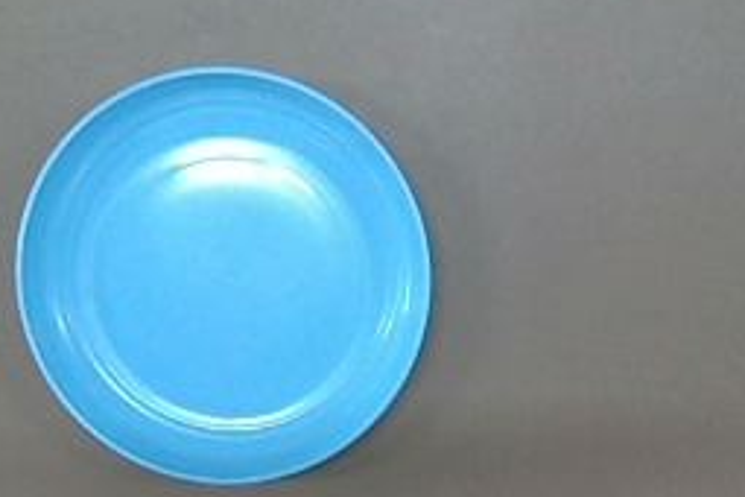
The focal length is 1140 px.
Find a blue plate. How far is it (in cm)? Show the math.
Location: (220, 241)
Opposite edges: (223, 68), (223, 480)
Apparent span = 480 - 68 = 412 px
True span ≈ 19.6 cm
Depth = focal length · true span / apparent span = 1140 · 19.6 / 412 = 54.2 cm
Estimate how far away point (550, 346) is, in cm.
56.4
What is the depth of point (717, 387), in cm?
56.6
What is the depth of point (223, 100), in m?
0.533
